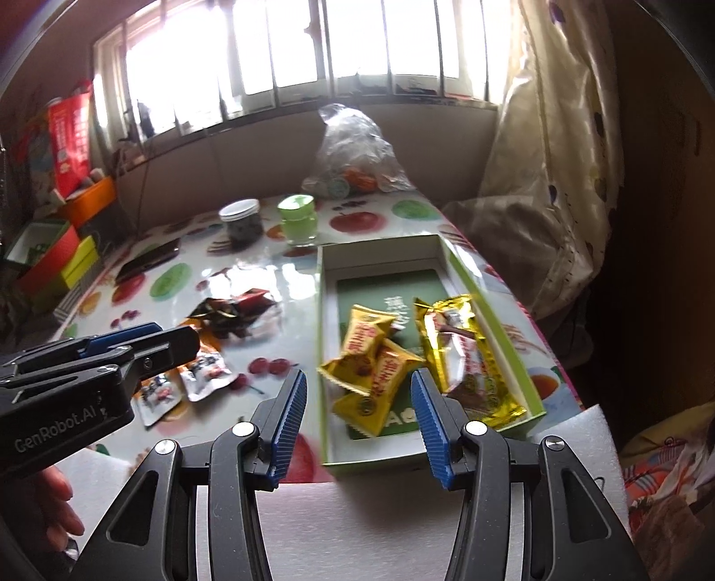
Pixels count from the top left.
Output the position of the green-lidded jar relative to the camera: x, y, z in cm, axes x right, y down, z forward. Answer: (-8.3, -12.9, 37.7)
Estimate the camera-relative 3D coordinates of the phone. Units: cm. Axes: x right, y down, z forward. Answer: (-37.0, -10.5, 44.0)
